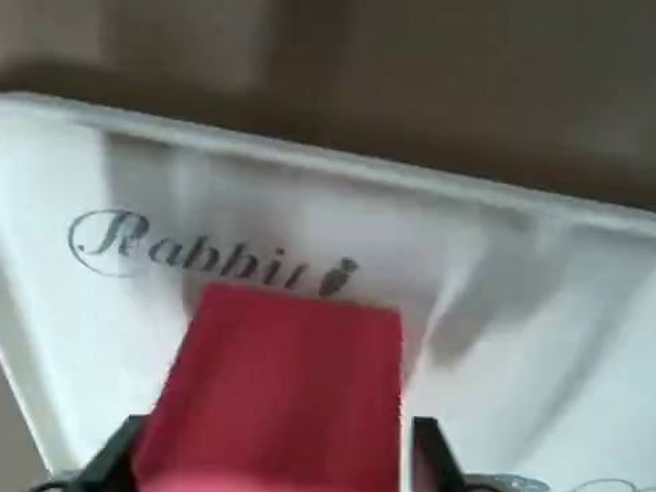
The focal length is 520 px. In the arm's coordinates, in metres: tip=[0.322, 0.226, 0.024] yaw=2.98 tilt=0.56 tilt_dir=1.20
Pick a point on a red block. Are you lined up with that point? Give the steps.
Red block: at (266, 462)
Spot straight below the gripper: (285, 431)
Error right in the image ≈ 0.001 m
Error up in the image ≈ 0.030 m, ignoring height (the point only appears below the landing spot because of the viewpoint)
Image right, in the arm's axes = (cos(yaw), sin(yaw)) = (cos(2.98), sin(2.98)) = (-0.987, 0.161)
Image up, in the arm's axes = (-sin(yaw), cos(yaw)) = (-0.161, -0.987)
Move = error right × image right + error up × image up = 0.001 × (-0.987, 0.161) + 0.030 × (-0.161, -0.987) = (-0.006, -0.029) m
Goal = tip + move = (0.322, 0.226) + (-0.006, -0.029) = (0.316, 0.197) m
Distance to move = √((-0.006)² + (-0.029)²) = 0.030 m
Lined up (within 0.02 m)? 0.030 ≥ 0.02, so no
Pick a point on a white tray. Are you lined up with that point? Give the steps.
White tray: at (571, 343)
Spot straight below the gripper: (285, 431)
Error right in the image ≈ 0.083 m
Error up in the image ≈ 0.020 m
Image right, in the arm's axes = (cos(yaw), sin(yaw)) = (cos(2.98), sin(2.98)) = (-0.987, 0.161)
Image up, in the arm's axes = (-sin(yaw), cos(yaw)) = (-0.161, -0.987)
Move = error right × image right + error up × image up = 0.083 × (-0.987, 0.161) + 0.020 × (-0.161, -0.987) = (-0.085, -0.006) m
Goal = tip + move = (0.322, 0.226) + (-0.085, -0.006) = (0.237, 0.220) m
Distance to move = √((-0.085)² + (-0.006)²) = 0.085 m
Lined up (within 0.02 m)? 0.085 ≥ 0.02, so no
